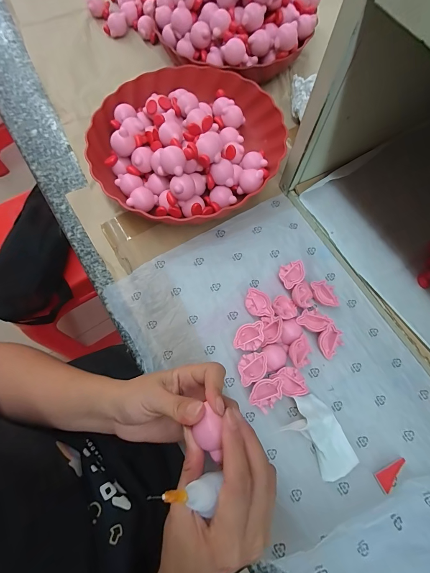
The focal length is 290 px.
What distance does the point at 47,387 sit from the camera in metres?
0.289

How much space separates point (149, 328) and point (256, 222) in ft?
0.603

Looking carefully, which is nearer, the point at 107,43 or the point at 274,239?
the point at 274,239

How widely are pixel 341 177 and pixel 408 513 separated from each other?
1.150ft

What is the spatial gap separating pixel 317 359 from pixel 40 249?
1.746 ft

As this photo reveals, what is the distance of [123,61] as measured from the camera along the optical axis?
1.576 ft

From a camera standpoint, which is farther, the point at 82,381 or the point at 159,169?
the point at 159,169

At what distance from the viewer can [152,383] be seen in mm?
243

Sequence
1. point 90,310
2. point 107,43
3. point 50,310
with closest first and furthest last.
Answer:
point 107,43 → point 50,310 → point 90,310

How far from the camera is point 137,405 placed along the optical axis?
0.754 ft

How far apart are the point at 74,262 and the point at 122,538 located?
1.620ft

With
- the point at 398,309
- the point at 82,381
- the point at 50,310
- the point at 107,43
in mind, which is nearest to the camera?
the point at 82,381

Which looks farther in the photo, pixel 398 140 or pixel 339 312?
pixel 398 140

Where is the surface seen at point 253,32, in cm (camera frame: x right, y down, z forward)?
(5.3, -34.7, 39.9)

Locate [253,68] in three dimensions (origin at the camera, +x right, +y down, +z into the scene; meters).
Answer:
(0.054, -0.306, 0.410)

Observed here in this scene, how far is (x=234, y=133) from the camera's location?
1.298 feet

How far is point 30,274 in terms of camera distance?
1.790ft

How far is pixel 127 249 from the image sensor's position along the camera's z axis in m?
0.359

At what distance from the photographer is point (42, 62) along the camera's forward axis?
0.480 m

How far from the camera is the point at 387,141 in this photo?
0.384 metres

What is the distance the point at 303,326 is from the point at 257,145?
10.32 inches

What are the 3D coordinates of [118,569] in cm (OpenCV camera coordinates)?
(-8.1, 23.7, 24.4)

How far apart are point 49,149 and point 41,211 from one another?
0.750 feet
